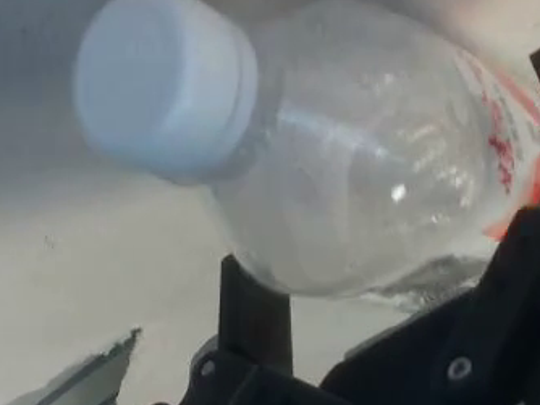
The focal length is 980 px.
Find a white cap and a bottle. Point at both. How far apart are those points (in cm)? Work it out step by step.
White cap: pixel (165, 73), depth ≈ 16.8 cm
Bottle: pixel (366, 158), depth ≈ 19.7 cm
Difference in the image plane ≈ 3.8 cm
Depth difference = 19.7 − 16.8 = 2.9 cm
Distance = √(difference in the image plane² + depth difference²) = √(3.8² + 2.9²) = 4.8 cm
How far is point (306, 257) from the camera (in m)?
0.205
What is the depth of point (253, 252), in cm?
21.1
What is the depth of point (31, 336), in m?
0.383
